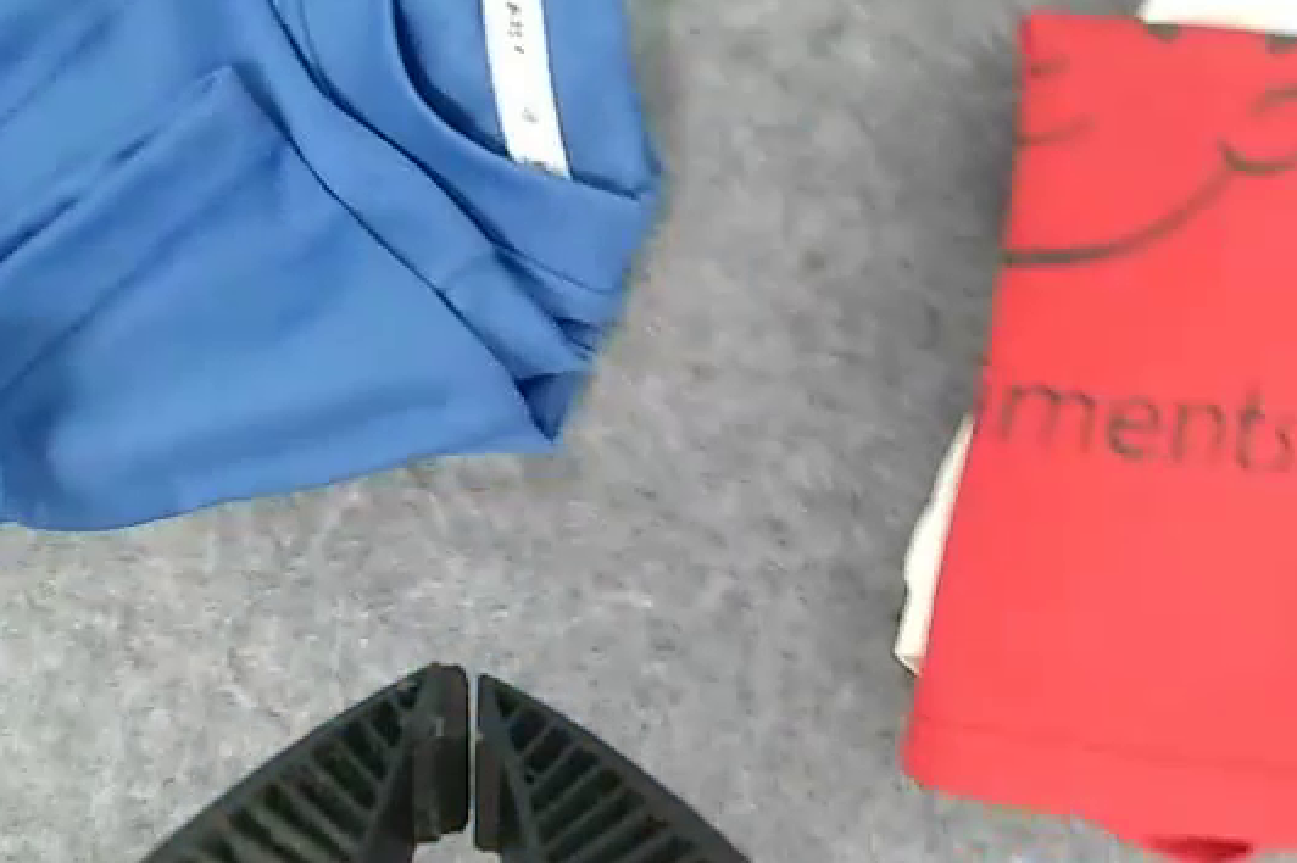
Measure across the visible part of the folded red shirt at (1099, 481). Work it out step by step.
Actual size ≈ 16.4 cm
Opposite edges: (1099, 15), (1099, 825)
Size in pixels = 825 - 15 = 810 px
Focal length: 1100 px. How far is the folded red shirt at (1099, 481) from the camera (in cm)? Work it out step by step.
Depth = focal length · actual size / size in pixels = 1100 · 16.4 / 810 = 22.3 cm
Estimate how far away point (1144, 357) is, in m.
0.222
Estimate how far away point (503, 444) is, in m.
0.235
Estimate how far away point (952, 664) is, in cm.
23.5
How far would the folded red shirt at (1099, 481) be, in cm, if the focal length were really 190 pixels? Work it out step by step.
Depth = focal length · actual size / size in pixels = 190 · 16.4 / 810 = 3.8 cm
